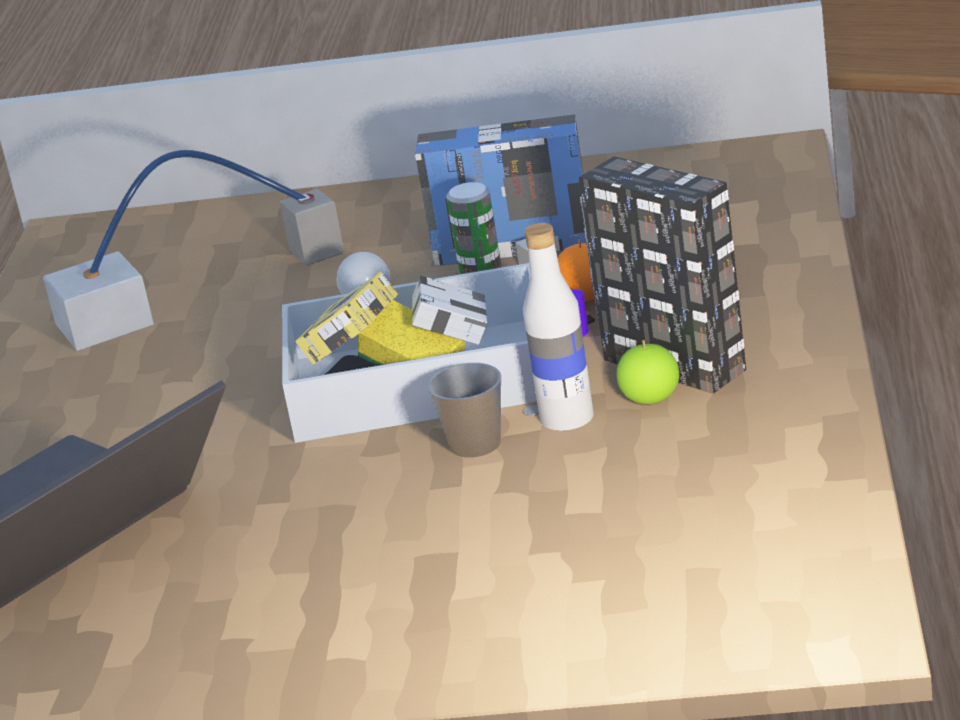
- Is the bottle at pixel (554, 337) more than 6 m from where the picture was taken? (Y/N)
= N.
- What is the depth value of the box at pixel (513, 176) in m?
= 2.87
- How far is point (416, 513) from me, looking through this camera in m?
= 2.42
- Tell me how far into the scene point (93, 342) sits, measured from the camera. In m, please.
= 2.87
